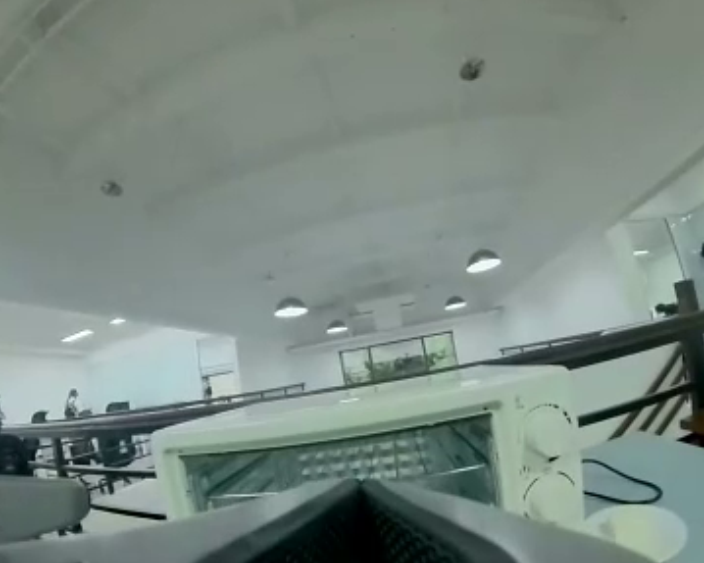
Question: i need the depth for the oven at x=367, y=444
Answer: About 24.0 centimeters.

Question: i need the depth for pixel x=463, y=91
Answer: About 260.3 centimeters.

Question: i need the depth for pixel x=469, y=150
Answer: About 324.2 centimeters.

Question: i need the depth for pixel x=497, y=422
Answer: About 21.2 centimeters.

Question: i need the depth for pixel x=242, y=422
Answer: About 25.0 centimeters.

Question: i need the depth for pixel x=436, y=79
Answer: About 249.6 centimeters.

